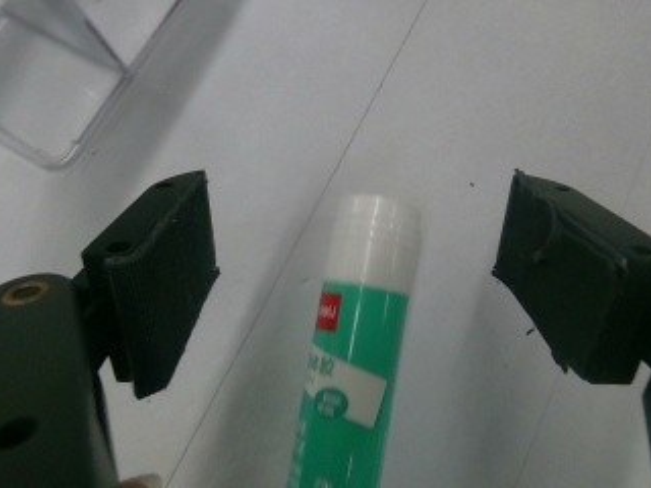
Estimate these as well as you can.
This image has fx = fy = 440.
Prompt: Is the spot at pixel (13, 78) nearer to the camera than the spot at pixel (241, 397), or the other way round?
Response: Of the spot at pixel (13, 78) and the spot at pixel (241, 397), the one nearer the lens is the spot at pixel (241, 397).

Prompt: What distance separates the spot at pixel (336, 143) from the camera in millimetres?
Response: Seen from the camera, the spot at pixel (336, 143) lies at a depth of 152 mm.

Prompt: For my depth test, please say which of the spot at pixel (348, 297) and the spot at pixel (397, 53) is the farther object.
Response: Between the spot at pixel (348, 297) and the spot at pixel (397, 53), the greater distance from the camera belongs to the spot at pixel (397, 53).

